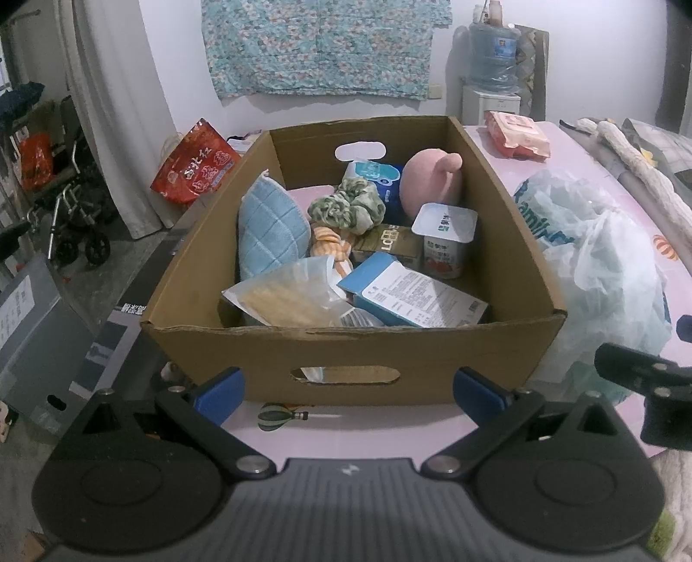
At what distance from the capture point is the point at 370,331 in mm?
179

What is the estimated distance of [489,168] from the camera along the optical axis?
0.283 metres

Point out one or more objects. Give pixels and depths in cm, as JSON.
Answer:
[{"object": "cardboard box", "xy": [355, 346], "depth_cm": 18.8}]

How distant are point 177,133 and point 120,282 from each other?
2.290 feet

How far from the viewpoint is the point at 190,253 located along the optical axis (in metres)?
0.253

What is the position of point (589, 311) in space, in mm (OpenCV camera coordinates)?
(174, 11, 186)

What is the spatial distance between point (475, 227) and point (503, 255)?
0.076 m

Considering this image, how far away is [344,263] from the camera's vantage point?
338 millimetres

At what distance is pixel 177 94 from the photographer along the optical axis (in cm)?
109.3

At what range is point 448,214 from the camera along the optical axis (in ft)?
1.052

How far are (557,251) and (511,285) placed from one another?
0.052m

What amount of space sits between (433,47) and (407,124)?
4.745ft

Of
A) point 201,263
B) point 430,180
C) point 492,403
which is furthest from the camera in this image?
point 430,180

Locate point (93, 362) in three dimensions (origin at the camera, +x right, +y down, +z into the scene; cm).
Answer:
(-39.6, 10.4, 37.8)

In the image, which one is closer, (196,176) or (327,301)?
(327,301)

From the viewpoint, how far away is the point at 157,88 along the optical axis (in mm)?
958

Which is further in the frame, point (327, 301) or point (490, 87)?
point (490, 87)

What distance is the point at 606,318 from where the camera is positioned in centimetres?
17.8
